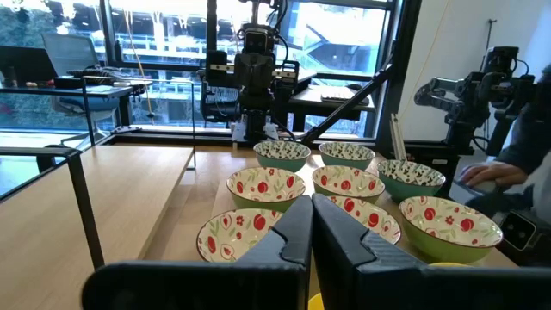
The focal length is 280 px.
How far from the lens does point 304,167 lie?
2.112ft

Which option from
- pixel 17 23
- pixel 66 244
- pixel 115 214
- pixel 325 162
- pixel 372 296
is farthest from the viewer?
pixel 17 23

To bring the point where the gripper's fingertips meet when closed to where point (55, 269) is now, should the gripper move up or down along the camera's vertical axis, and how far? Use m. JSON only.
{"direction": "down", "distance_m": 0.089}

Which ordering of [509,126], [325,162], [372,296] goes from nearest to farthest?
[372,296], [325,162], [509,126]

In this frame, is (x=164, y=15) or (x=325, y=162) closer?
(x=325, y=162)

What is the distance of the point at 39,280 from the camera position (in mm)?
253

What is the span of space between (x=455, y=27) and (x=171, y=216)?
3.08 meters

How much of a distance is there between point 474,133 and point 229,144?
2.338 feet

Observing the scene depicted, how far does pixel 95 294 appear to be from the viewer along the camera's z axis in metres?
0.04

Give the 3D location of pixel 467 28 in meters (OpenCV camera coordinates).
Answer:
(1.764, -1.198, 2.562)

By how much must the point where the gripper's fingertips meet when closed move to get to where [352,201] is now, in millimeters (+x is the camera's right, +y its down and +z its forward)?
(97, 44, 289)

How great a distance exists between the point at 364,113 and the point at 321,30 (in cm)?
225.5

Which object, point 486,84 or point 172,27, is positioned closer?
point 486,84

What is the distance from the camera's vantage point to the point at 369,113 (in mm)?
1171

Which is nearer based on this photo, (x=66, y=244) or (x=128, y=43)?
(x=66, y=244)

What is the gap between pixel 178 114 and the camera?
3.03 m

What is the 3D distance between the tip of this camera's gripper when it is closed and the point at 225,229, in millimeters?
250

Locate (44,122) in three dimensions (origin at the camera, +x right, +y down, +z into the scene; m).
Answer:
(-2.437, -0.360, 2.864)

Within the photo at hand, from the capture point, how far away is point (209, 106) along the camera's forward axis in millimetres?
2552

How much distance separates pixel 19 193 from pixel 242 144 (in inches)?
17.43

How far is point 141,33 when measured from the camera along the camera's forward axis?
2.89 m

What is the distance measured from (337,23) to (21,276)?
10.937 feet

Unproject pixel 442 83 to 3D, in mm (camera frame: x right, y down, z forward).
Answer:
(524, -234, 880)

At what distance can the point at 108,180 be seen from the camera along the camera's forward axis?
0.44 m

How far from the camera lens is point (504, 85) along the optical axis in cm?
62.9

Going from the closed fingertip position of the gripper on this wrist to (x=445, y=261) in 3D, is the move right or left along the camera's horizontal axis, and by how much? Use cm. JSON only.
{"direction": "right", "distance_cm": 19.3}

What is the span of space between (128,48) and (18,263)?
3.22 metres
